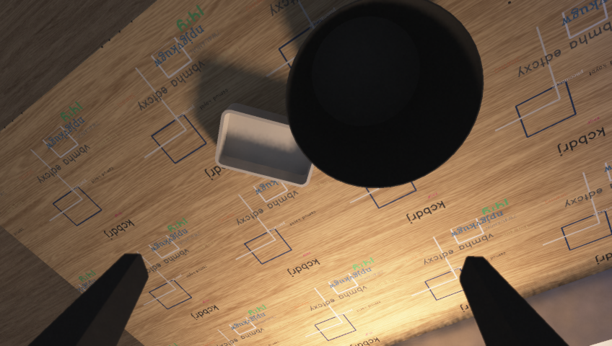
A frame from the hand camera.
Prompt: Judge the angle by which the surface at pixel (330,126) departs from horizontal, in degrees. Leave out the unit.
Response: 78

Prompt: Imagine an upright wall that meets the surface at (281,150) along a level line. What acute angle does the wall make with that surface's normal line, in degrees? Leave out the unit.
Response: 0

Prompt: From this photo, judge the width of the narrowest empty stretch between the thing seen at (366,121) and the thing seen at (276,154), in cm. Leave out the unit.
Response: 2

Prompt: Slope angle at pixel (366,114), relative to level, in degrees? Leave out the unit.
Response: 0

